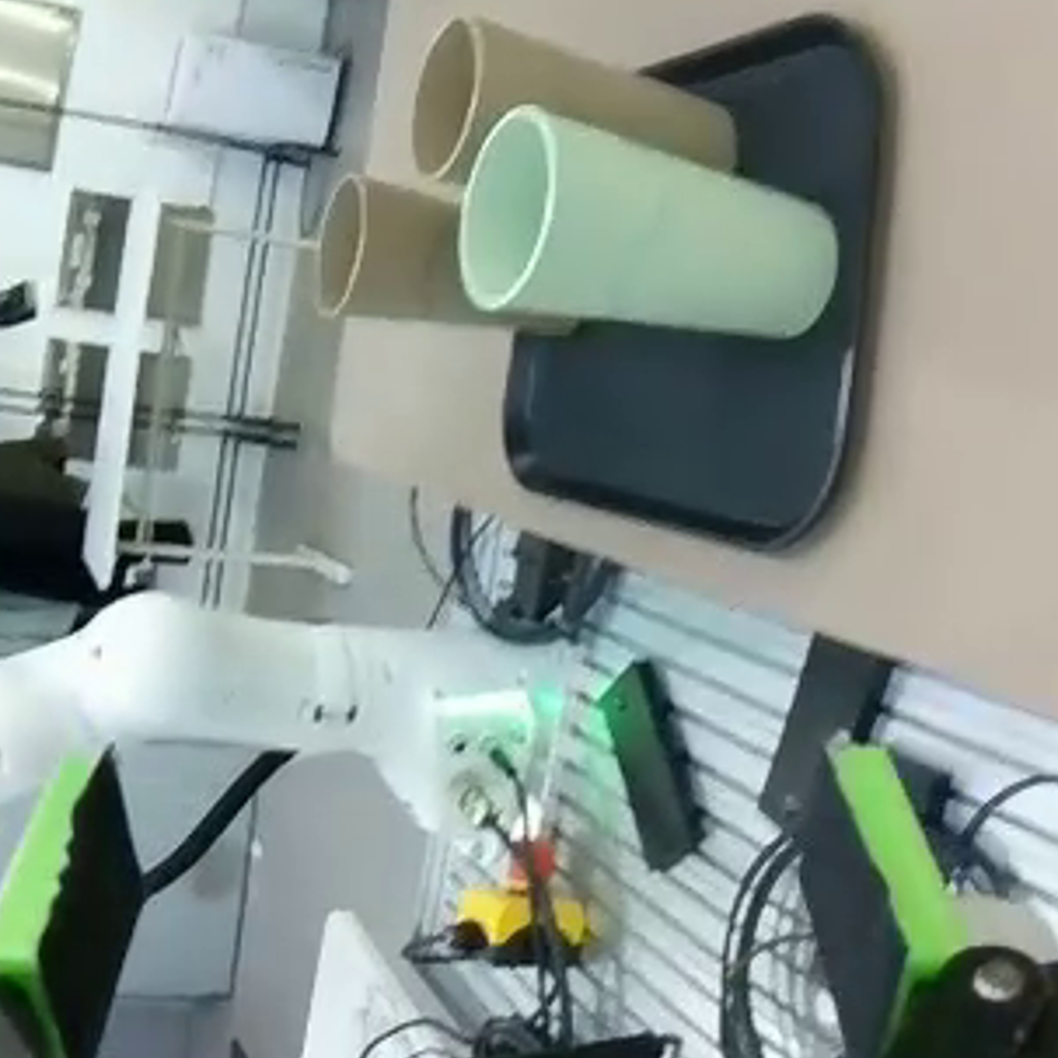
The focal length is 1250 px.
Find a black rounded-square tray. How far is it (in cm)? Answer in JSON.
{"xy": [686, 431], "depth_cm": 65.7}
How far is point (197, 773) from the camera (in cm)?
429.1
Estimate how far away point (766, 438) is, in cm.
59.1
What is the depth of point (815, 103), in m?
0.58
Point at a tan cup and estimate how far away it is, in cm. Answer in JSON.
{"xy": [490, 71], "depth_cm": 57.1}
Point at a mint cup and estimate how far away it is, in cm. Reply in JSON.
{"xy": [584, 228], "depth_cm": 49.3}
